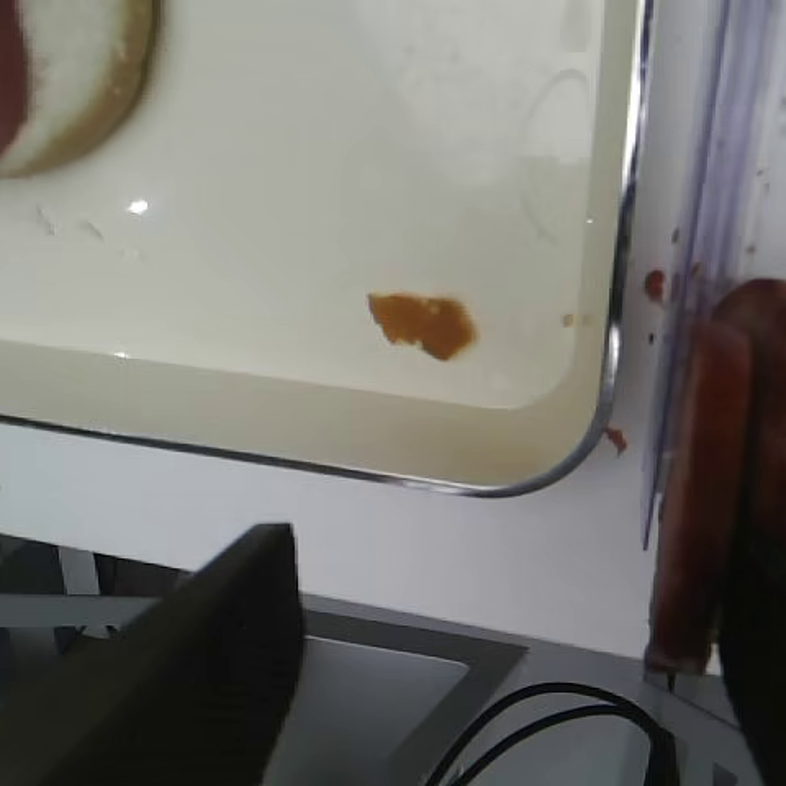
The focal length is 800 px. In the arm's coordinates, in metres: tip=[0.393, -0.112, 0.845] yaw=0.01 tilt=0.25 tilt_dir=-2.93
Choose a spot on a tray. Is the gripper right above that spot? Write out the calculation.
Tray: pixel (316, 156)
Where the gripper would land: (577, 405)
Offset right in the picture ~ -0.064 m
Offset up in the picture ~ 0.047 m
Picture right, in the arm's axes = (cos(yaw), sin(yaw)) = (cos(0.01), sin(0.01)) = (1.000, 0.010)
Picture up, in the arm's axes = (-sin(yaw), cos(yaw)) = (-0.010, 1.000)
Move = offset right * picture right + offset up * picture up = -0.064 * (1.000, 0.010) + 0.047 * (-0.010, 1.000) = (-0.064, 0.046) m
Target = tip + move = (0.393, -0.112) + (-0.064, 0.046) = (0.329, -0.066) m
Distance to move = sqrt((-0.064)**2 + 0.046**2) = 0.079 m
Lined up (within 0.02 m)? 0.079 >= 0.02, so no
